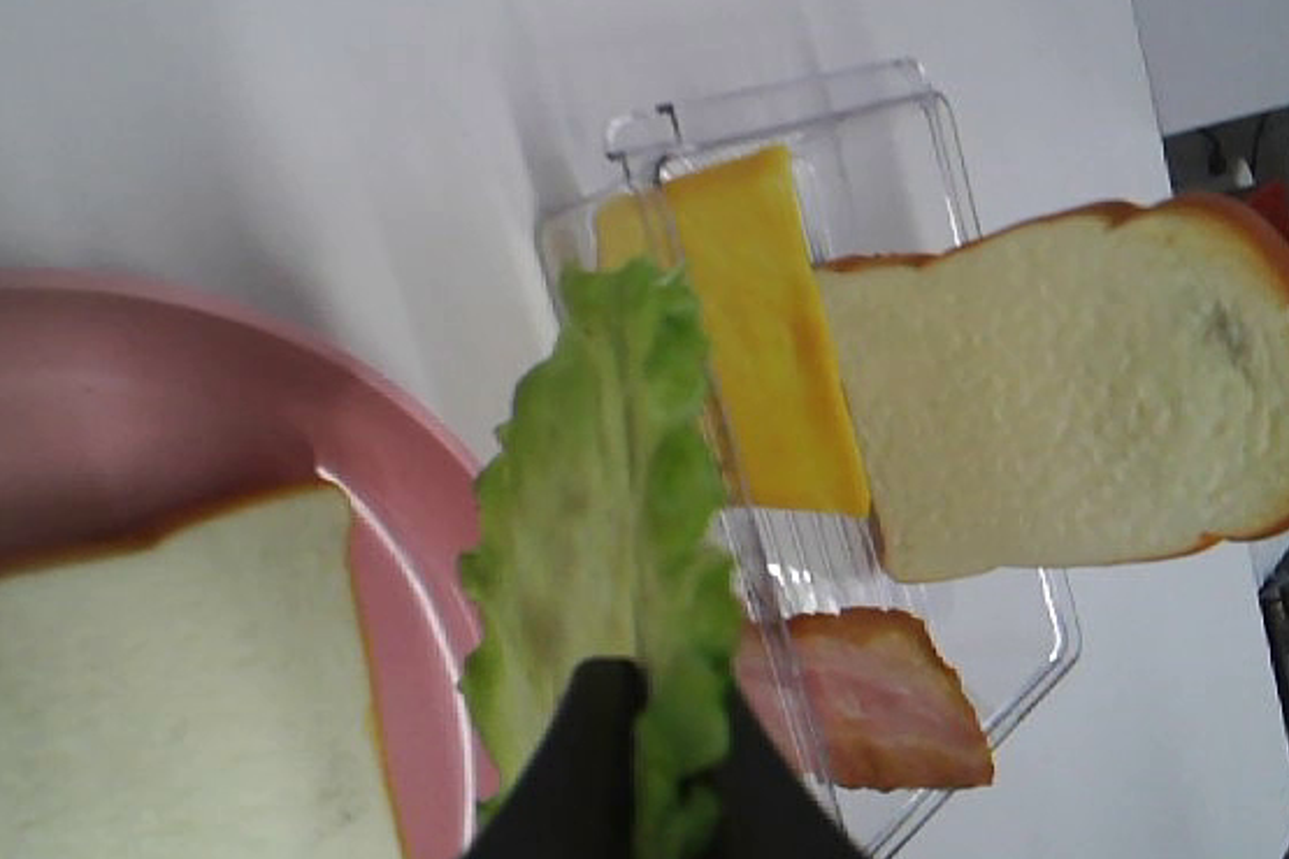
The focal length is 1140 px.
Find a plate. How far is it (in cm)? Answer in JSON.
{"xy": [82, 407], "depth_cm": 20.7}
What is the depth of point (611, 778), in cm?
9.2
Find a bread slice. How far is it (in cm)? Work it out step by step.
Pixel: (1095, 384)
Edges: (1053, 217), (1127, 559)
Size in the image = √((1127 − 1053)² + (559 − 217)²) = 350 px
Physical size ≈ 9.7 cm
Distance = focal length × physical size / size in the image = 1140 × 9.7 / 350 = 31.6 cm
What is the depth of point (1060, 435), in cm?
32.2
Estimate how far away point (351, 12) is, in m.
0.264
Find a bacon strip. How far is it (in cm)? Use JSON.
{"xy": [897, 723], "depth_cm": 25.0}
